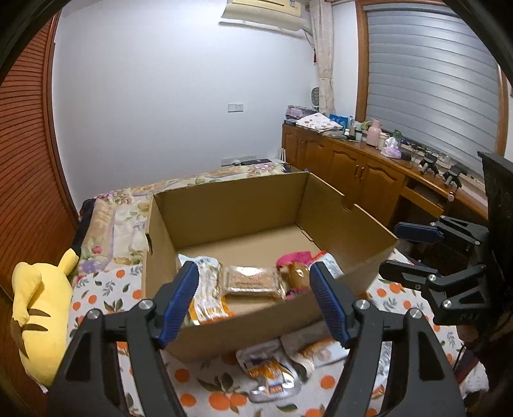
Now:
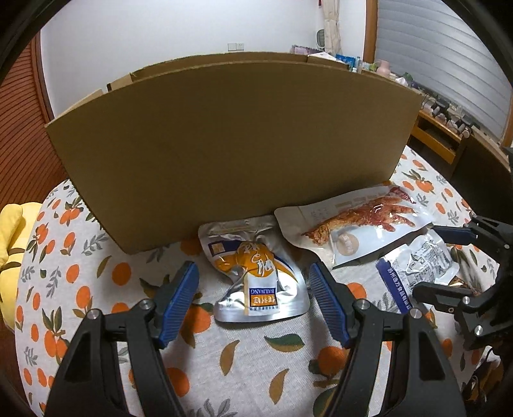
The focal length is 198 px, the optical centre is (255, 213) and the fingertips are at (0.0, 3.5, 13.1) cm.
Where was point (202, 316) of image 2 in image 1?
[241, 398]
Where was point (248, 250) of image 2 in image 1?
[266, 365]
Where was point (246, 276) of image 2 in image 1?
[266, 379]
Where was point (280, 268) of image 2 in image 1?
[284, 371]
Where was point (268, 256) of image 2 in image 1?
[277, 367]
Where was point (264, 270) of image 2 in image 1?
[276, 375]
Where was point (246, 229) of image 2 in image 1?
[263, 350]
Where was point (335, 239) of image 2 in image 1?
[317, 353]
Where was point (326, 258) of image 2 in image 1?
[310, 367]
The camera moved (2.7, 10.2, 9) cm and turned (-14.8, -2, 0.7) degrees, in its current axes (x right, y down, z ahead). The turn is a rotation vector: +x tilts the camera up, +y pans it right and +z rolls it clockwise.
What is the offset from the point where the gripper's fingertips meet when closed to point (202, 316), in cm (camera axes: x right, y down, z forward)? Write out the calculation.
In image 1: (241, 398)
Lens distortion: noticeable, but triangulation still works here
Corrected for the turn = (241, 398) rotated by (14.8, 2, -0.7) degrees = (251, 319)
Disparity in x = 251 − 202 = 49 px
Pixels from centre = 251 − 255 = -4 px
Depth = (focal length × move right − pixels from centre × move ahead) / disparity = (198 × 2.7 − (-4) × 9) / 49 = (534.6 − (-36)) / 49 = 570.6 / 49 = 11.6 cm
Right of the camera ≈ -3.5 cm
Down from the camera ≈ 6.9 cm
Offset = (right, down, depth) − fingertips = (-3.5, 6.9, 11.6) − (0.0, 3.5, 13.1) = (-3.5, 3.4, -1.5) cm
Between the fingers? no
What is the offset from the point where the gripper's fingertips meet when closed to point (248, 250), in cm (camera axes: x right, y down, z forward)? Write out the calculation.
In image 1: (266, 365)
Lens distortion: too large to triangulate
Depth ≈ 13.2 cm
Right of the camera = (x − centre x) × depth / focal length = (248 − 255) × 13.2 / 198 = -0.5 cm
Down from the camera = (y − centre y) × depth / focal length = (250 − 213) × 13.2 / 198 = 2.5 cm
Offset = (right, down, depth) − fingertips = (-0.5, 2.5, 13.2) − (0.0, 3.5, 13.1) = (-0.5, -1.0, 0.1) cm
Between the fingers? yes
